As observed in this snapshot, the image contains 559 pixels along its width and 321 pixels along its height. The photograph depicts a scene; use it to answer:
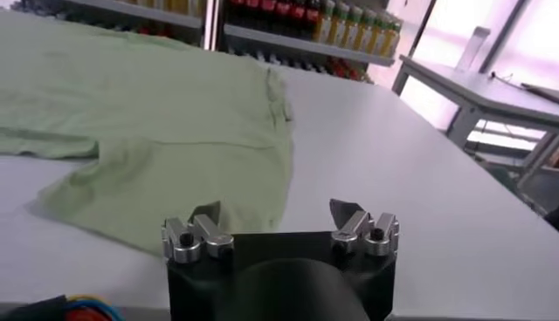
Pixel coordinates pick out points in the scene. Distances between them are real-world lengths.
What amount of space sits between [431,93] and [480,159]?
3.017 ft

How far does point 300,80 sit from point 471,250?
451mm

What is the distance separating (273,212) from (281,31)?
4.297 ft

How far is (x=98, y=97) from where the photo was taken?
36.7 centimetres

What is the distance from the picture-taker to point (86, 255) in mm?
191

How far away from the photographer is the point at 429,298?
0.741 feet

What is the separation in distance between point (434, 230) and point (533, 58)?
277.0 cm

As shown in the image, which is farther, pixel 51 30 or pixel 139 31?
pixel 139 31

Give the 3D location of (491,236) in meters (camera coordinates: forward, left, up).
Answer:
(0.312, -0.226, -0.079)

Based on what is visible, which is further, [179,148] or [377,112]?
[377,112]

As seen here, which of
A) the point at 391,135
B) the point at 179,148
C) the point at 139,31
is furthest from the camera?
the point at 139,31

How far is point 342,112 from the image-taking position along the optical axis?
525mm

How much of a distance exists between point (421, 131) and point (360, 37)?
1074 mm

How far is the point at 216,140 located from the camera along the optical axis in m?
0.334

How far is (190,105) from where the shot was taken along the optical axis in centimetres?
40.2

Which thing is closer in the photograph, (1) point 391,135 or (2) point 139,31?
(1) point 391,135

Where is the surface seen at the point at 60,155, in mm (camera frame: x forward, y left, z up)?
(262, 203, 8)

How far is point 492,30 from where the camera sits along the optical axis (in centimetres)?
209.6

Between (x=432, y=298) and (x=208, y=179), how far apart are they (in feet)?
0.710

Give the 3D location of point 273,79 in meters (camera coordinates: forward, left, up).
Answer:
(0.536, 0.017, 0.156)

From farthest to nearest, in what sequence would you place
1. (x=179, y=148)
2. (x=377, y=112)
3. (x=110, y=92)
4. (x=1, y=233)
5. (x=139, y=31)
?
(x=139, y=31), (x=377, y=112), (x=110, y=92), (x=179, y=148), (x=1, y=233)

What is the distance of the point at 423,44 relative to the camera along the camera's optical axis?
2.092 metres

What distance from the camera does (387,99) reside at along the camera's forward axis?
656 mm
